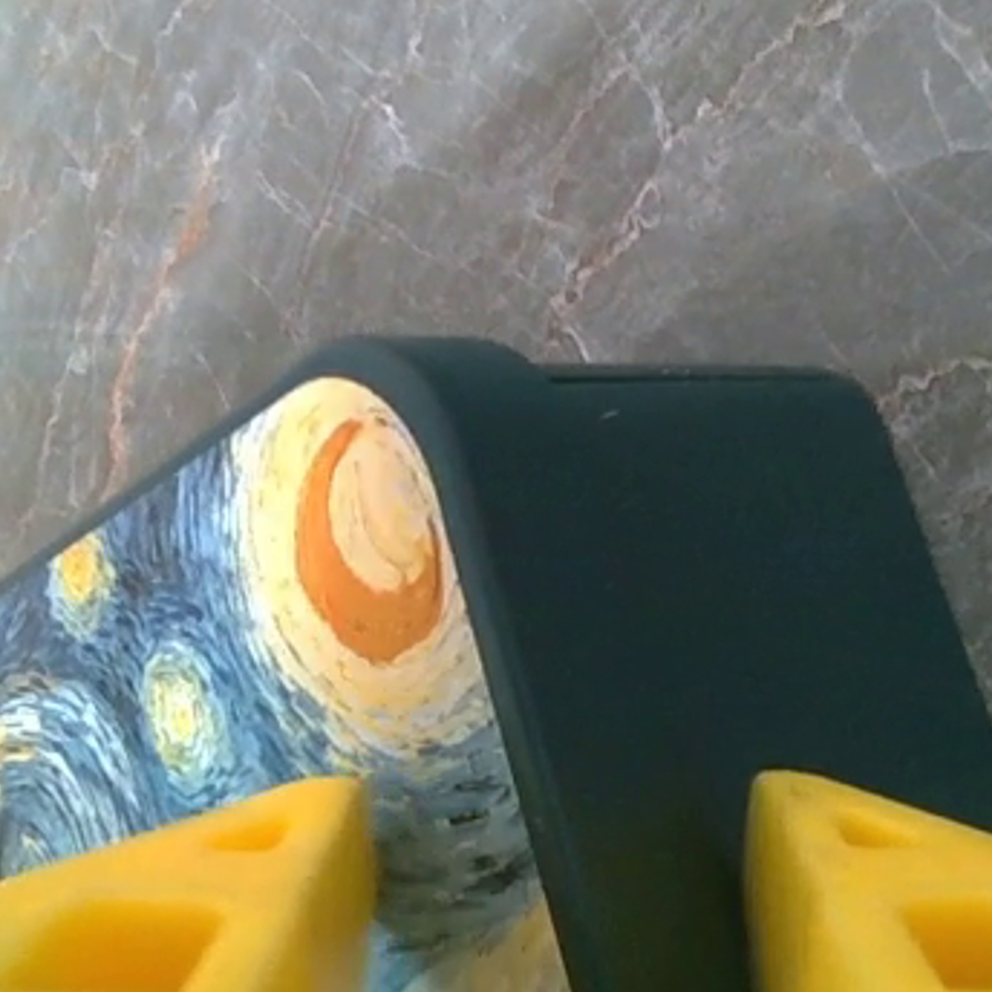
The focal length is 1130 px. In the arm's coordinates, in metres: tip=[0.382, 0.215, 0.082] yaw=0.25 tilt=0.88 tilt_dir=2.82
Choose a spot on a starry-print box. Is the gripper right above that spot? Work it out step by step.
Starry-print box: at (543, 601)
Where the gripper would land: (564, 829)
Error right in the picture ~ 0.005 m
Error up in the picture ~ 0.021 m
Picture right, in the arm's axes = (cos(yaw), sin(yaw)) = (cos(0.25), sin(0.25)) = (0.969, 0.247)
Picture up, in the arm's axes = (-sin(yaw), cos(yaw)) = (-0.247, 0.969)
Move = error right * picture right + error up * picture up = 0.005 * (0.969, 0.247) + 0.021 * (-0.247, 0.969) = (0.000, 0.022) m
New position = tip + move = (0.382, 0.215) + (0.000, 0.022) = (0.382, 0.237) m
Distance to move = sqrt(0.000**2 + 0.022**2) = 0.022 m
Lined up (within 0.02 m)? 0.022 >= 0.02, so no
